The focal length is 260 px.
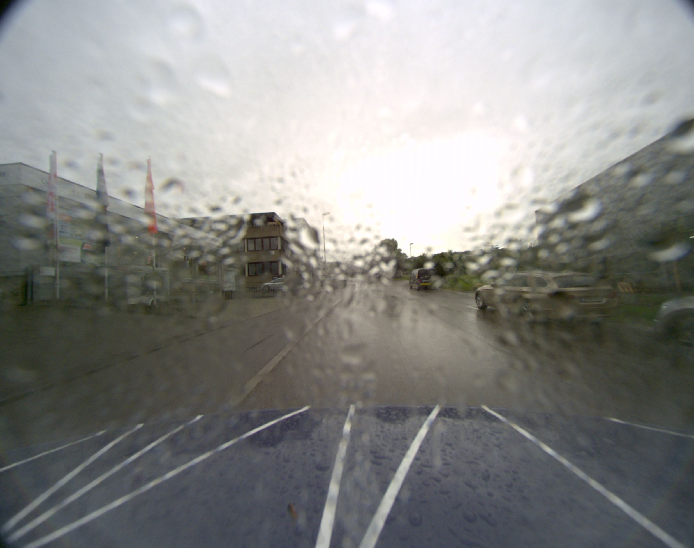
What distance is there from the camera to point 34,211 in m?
10.9

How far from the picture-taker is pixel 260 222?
3760 cm

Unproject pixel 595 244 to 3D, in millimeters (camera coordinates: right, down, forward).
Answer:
(21200, -2492, 21245)

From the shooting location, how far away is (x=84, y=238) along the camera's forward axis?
498 inches

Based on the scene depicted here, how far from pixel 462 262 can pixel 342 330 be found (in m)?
22.6

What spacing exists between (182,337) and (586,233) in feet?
99.8

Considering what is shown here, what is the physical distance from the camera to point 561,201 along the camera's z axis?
25.3 m

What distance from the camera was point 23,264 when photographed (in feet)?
34.3

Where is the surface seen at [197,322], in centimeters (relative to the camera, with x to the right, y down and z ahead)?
(-569, 186, 987)

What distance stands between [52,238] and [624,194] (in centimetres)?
3291

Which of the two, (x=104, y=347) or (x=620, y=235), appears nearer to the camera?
(x=104, y=347)

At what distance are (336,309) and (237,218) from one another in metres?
27.5

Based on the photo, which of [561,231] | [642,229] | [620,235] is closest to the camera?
[642,229]

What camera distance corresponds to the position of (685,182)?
14108 mm

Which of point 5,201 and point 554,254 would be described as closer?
point 5,201

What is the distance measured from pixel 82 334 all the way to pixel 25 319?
3.26 m

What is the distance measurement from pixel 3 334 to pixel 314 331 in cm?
787

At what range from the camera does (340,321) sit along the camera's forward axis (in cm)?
946

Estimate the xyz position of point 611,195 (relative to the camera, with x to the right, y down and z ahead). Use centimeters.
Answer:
(2042, -603, 1925)

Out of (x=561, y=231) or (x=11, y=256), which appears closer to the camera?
(x=11, y=256)

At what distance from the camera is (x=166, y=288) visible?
48.2ft

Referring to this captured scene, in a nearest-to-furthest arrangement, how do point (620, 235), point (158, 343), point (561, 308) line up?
1. point (561, 308)
2. point (158, 343)
3. point (620, 235)

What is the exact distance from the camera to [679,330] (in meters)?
3.81
